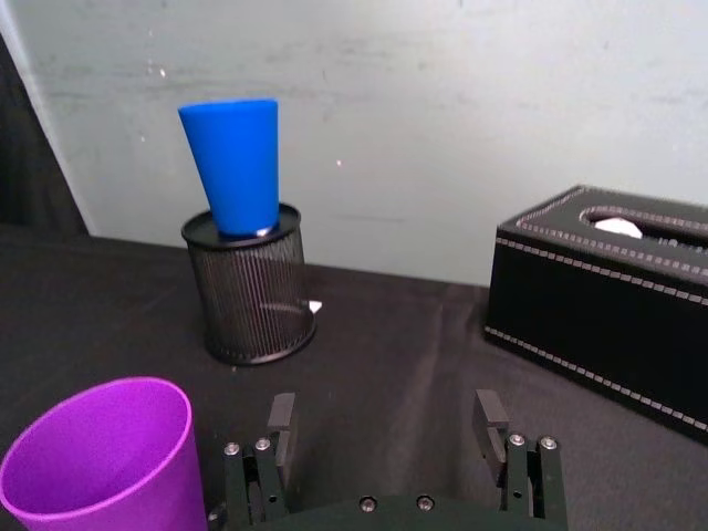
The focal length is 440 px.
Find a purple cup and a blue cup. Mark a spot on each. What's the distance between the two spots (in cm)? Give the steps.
Purple cup: pixel (106, 461), depth: about 19.4 cm
Blue cup: pixel (232, 135), depth: about 25.9 cm
Offset in the image plane: about 17.0 cm
Depth offset = 25.9 - 19.4 = 6.5 cm
Total distance = sqrt(offset in the image plane^2 + depth offset^2) = sqrt(17.0^2 + 6.5^2) = 18.2 cm
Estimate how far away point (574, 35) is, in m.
0.507
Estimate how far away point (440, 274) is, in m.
0.719
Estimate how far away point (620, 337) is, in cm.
25.4
